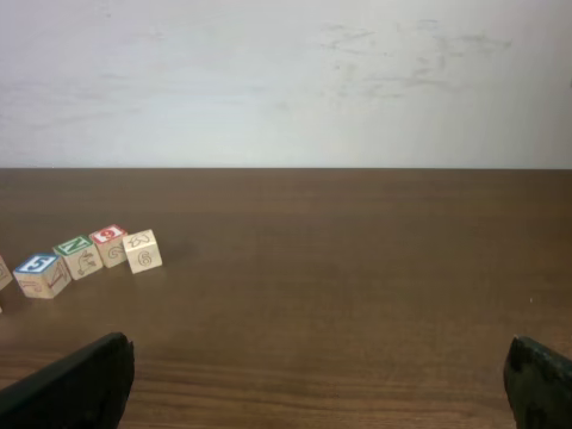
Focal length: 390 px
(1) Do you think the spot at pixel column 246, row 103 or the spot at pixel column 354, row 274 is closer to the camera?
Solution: spot at pixel column 354, row 274
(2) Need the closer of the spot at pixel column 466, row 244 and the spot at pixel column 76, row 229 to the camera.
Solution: spot at pixel column 466, row 244
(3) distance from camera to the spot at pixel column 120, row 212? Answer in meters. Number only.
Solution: 0.544
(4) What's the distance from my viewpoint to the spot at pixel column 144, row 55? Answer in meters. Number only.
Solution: 0.587
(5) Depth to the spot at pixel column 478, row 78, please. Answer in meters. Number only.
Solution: 0.538
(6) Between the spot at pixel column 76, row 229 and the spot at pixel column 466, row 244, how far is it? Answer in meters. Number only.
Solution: 0.478
